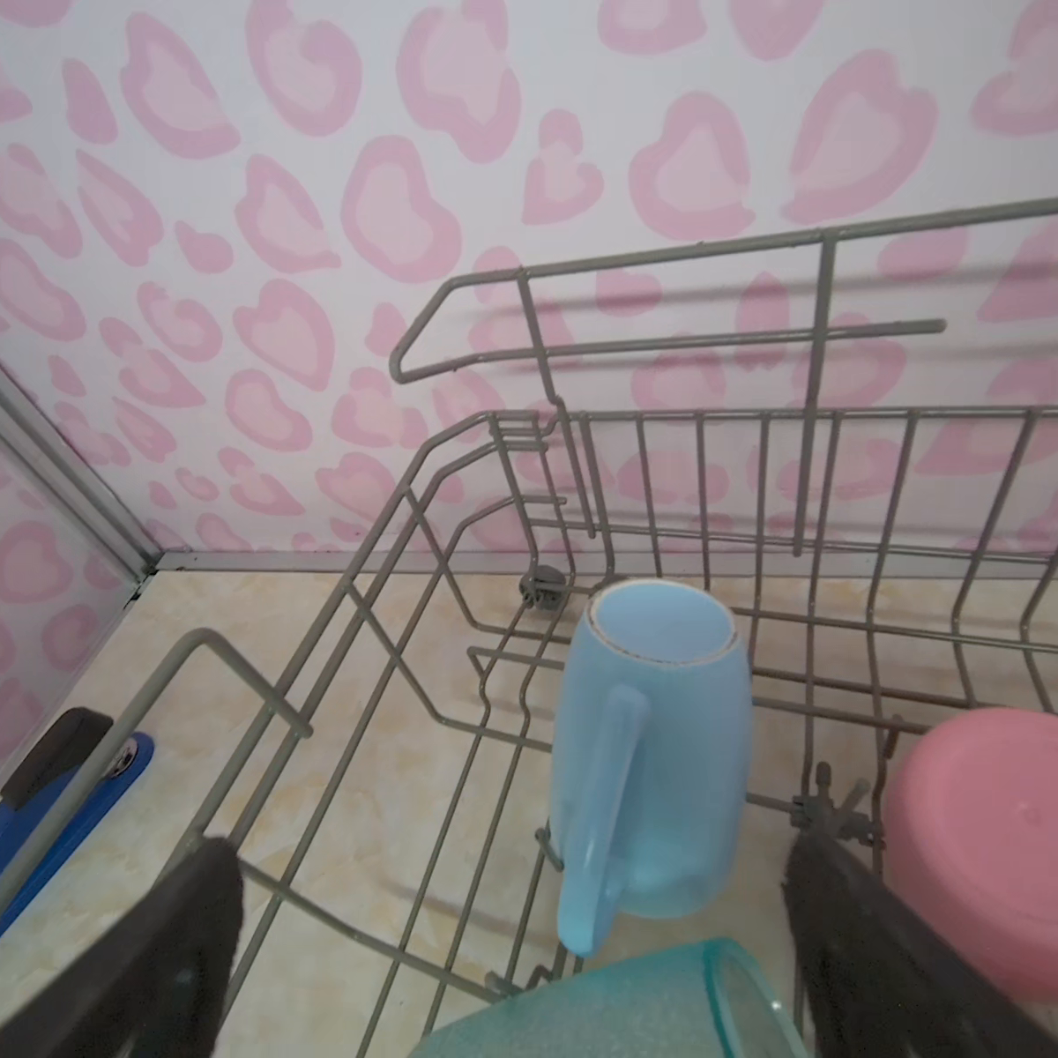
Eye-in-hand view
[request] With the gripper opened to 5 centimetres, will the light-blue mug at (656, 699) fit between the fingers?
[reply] No.
